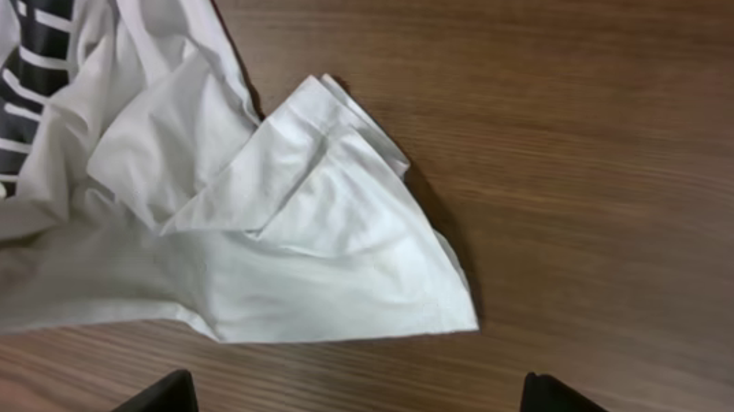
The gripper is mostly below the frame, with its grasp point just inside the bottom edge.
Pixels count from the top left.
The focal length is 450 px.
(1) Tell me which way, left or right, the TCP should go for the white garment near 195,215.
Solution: left
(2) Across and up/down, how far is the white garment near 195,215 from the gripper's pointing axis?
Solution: left by 13.3 cm, then down by 5.9 cm
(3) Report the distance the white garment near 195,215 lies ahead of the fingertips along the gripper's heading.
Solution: 23.9 cm
